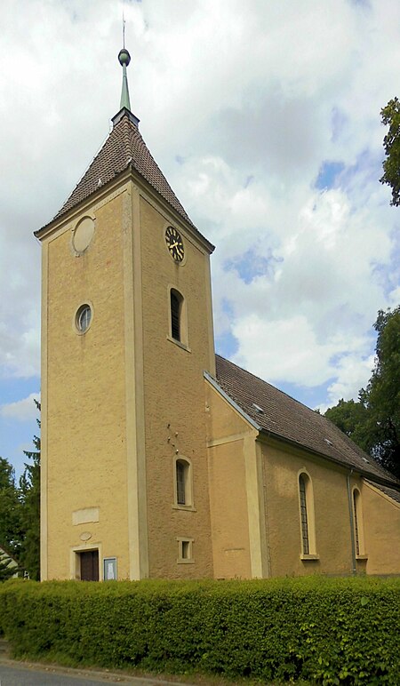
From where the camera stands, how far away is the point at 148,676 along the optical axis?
10.1m

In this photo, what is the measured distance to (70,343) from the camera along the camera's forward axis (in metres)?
17.7

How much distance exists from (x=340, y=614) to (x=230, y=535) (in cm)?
853

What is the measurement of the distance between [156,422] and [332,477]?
371 inches

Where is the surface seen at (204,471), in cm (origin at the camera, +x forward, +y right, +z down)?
(1769, 12, 376)

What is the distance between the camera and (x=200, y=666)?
9.68m

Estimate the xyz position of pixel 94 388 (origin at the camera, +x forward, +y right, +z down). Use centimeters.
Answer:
(1647, -287, 125)

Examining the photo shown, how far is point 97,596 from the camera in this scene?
11398 millimetres

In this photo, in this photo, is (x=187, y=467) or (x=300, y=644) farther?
(x=187, y=467)

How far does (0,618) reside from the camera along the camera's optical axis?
13055 mm

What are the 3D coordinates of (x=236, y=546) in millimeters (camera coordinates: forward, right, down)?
(16594, 1013, 5602)

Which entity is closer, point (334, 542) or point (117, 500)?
point (117, 500)

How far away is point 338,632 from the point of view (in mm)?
8422

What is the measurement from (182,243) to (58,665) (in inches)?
494

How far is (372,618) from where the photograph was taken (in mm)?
8203

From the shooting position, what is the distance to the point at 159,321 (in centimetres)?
1728

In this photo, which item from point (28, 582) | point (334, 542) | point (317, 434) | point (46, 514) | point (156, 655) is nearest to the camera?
point (156, 655)

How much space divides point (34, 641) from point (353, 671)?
22.6ft

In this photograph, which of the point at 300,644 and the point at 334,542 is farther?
the point at 334,542

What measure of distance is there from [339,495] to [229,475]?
7427 mm

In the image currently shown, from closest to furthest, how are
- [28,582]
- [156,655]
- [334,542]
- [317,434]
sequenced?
[156,655], [28,582], [334,542], [317,434]

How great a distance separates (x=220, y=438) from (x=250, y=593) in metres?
8.31

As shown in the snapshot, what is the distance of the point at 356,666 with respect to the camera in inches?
321
